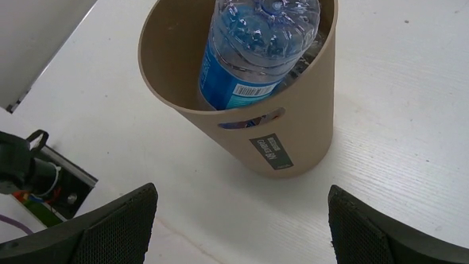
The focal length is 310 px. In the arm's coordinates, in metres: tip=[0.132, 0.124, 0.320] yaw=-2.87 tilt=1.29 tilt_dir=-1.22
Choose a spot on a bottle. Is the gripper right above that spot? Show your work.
Bottle: pixel (265, 20)
Going straight down, the gripper lands at: (315, 251)
Offset right in the picture ≈ 0.014 m, ignoring height (the point only appears left of the landing spot because of the viewpoint)
Offset up in the picture ≈ 0.101 m
Picture right, in the arm's axes = (cos(yaw), sin(yaw)) = (cos(-2.87), sin(-2.87)) = (-0.963, -0.268)
Picture up, in the arm's axes = (-sin(yaw), cos(yaw)) = (0.268, -0.963)
Move = offset right × picture right + offset up × picture up = 0.014 × (-0.963, -0.268) + 0.101 × (0.268, -0.963) = (0.014, -0.101) m
Target = tip + move = (0.132, 0.124) + (0.014, -0.101) = (0.146, 0.023) m
Length of the move = √(0.014² + (-0.101)²) = 0.102 m
Lined up (within 0.02 m)? 0.102 ≥ 0.02, so no
